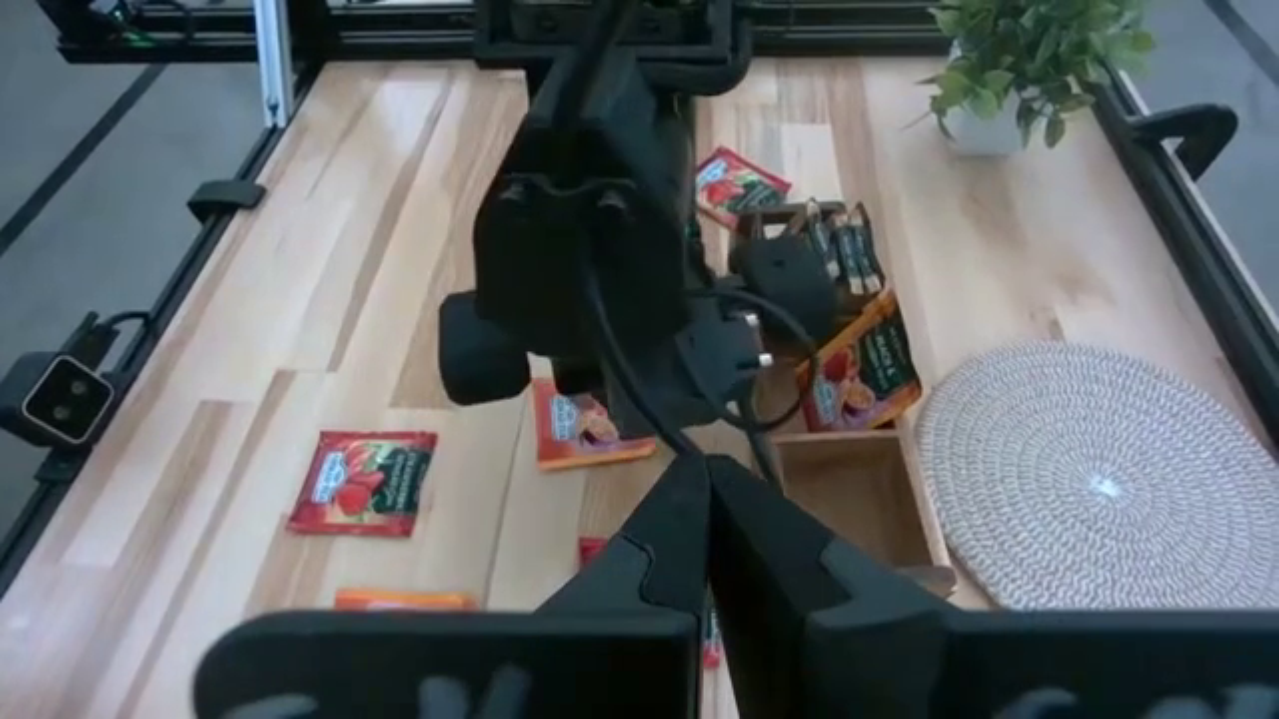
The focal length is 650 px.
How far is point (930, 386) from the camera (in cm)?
40.7
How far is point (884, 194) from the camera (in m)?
0.508
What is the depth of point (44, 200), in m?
1.888
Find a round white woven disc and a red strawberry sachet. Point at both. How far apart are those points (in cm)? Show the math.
Round white woven disc: pixel (1104, 480), depth ≈ 35.9 cm
Red strawberry sachet: pixel (362, 488), depth ≈ 38.2 cm
Gap in the image plane ≈ 42.3 cm
Depth gap = 38.2 − 35.9 = 2.3 cm
Total distance = √(gap in the image plane² + depth gap²) = √(42.3² + 2.3²) = 42.4 cm
